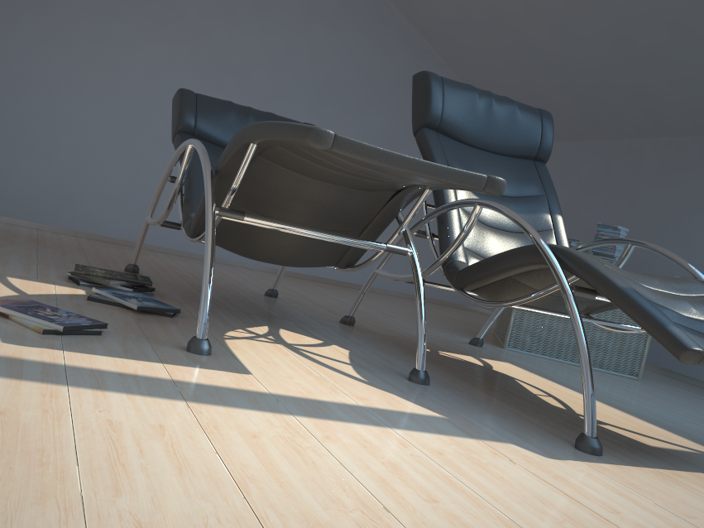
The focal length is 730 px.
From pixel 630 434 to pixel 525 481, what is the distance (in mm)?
954

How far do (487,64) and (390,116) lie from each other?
2.76ft

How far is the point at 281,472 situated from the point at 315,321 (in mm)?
2126

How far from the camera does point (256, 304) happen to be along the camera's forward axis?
11.8 ft

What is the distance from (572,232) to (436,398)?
142 inches

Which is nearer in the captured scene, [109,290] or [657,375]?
[109,290]

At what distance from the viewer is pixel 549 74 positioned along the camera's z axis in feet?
16.9

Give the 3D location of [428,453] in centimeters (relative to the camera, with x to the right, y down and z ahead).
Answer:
(17, 42, 164)

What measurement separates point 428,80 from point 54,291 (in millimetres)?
1841

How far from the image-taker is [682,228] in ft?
15.2

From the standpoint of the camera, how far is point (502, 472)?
1.63m

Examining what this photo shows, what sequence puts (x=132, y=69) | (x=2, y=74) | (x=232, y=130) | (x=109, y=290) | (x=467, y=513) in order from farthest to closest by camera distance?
(x=132, y=69)
(x=2, y=74)
(x=232, y=130)
(x=109, y=290)
(x=467, y=513)

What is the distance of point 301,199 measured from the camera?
2.59 meters

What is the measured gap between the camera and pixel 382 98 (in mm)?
5832

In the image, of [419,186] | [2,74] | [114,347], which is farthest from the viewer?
[2,74]

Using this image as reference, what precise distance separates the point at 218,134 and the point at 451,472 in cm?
239

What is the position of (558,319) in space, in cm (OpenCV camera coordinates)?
(112, 30, 400)

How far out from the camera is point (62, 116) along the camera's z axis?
4.93 meters

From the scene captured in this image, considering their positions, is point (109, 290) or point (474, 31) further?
point (474, 31)

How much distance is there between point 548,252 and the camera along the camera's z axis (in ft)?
7.59

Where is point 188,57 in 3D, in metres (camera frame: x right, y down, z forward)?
(-1.17, -1.47, 5.20)

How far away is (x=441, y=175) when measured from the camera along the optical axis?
6.65 feet

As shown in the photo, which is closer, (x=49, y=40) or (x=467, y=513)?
(x=467, y=513)
